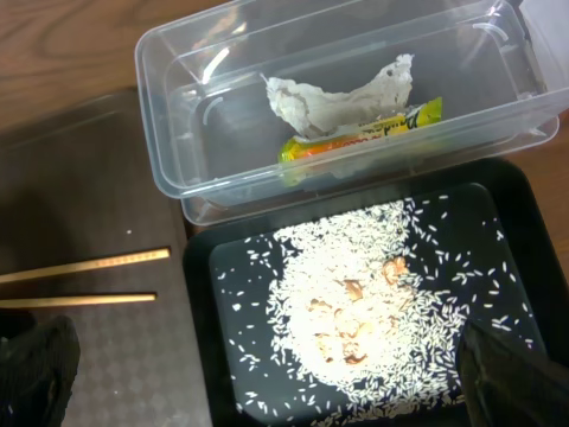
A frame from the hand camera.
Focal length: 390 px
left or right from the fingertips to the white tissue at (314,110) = Right.
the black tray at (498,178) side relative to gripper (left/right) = Right.
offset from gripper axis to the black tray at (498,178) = Right by 187 mm / down by 31 mm.
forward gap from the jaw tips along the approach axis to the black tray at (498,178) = 218 mm.
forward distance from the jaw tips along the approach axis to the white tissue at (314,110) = 265 mm.
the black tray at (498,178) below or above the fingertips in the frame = Above.
